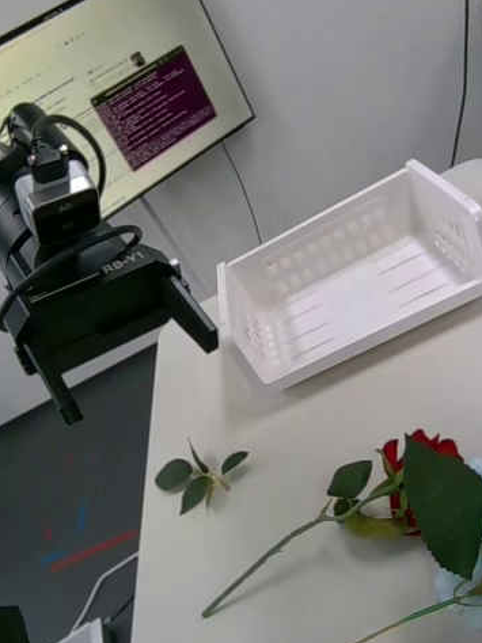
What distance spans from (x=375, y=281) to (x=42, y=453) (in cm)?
219.5

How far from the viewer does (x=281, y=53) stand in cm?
212.3

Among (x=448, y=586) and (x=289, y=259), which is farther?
(x=289, y=259)

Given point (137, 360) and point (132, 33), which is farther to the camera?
point (137, 360)

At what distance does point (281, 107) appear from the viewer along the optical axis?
7.291 ft

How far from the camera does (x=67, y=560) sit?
1882 millimetres

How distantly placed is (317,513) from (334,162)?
2031 mm

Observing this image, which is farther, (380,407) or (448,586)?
(380,407)

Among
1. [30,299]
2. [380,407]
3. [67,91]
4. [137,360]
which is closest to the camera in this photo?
[30,299]

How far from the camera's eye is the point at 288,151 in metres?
2.314

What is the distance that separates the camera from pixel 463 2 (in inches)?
82.31

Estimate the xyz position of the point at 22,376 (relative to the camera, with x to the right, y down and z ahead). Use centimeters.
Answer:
(-115.5, 29.3, 282.2)

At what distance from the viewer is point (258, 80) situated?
2.165 m

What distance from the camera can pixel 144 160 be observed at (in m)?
2.094

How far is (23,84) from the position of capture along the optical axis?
187.6 centimetres

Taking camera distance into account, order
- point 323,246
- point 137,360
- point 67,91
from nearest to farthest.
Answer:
point 323,246, point 67,91, point 137,360

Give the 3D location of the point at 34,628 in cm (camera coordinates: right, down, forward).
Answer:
(-68.4, 101.8, 169.9)

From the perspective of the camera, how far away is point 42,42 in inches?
72.92

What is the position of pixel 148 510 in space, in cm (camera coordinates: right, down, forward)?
(-12.5, 25.6, 70.7)

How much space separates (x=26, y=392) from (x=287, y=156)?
1822 mm

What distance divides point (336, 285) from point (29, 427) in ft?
7.974

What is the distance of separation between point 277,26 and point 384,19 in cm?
41.5

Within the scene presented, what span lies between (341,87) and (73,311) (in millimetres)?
2137
